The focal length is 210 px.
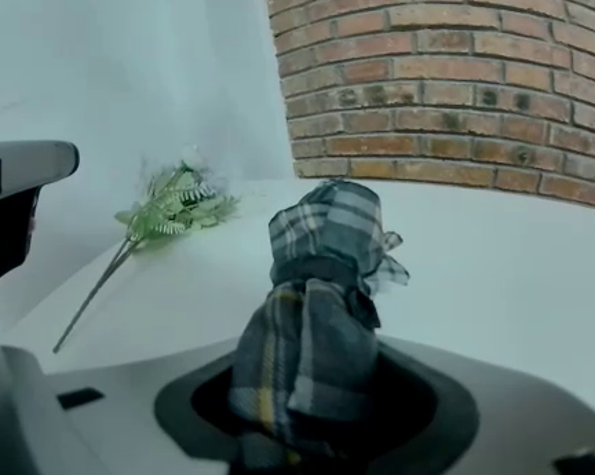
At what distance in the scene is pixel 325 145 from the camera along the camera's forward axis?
52.7 cm

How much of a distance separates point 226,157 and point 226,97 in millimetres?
135

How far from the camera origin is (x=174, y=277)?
0.637ft

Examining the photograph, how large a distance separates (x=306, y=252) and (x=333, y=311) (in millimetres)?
37

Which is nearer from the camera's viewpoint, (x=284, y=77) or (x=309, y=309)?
(x=309, y=309)

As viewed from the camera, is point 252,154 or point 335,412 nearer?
point 335,412

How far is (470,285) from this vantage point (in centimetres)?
11.9

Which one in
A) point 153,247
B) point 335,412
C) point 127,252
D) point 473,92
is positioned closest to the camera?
point 335,412

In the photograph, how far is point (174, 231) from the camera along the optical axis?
242mm

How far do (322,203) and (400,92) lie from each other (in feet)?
1.474

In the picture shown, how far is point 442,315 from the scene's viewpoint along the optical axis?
0.351 ft

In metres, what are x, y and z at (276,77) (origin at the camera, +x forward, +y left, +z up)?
(0.479, 0.064, 0.431)

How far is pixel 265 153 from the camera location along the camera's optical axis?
20.41 inches

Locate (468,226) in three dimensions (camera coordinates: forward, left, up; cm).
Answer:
(17.5, -17.7, 1.1)

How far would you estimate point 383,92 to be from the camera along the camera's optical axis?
0.389 meters

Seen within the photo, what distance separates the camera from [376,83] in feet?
1.263

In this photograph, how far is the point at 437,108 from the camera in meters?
0.349

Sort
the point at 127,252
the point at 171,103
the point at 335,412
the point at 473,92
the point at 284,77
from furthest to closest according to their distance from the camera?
the point at 284,77 > the point at 171,103 > the point at 473,92 > the point at 127,252 > the point at 335,412

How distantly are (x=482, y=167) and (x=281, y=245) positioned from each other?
1.697ft

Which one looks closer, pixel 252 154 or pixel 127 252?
pixel 127 252

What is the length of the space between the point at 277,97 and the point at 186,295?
54.9cm

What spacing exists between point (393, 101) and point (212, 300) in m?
0.512

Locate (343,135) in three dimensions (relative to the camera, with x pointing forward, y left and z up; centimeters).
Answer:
(49.0, -11.6, 26.2)
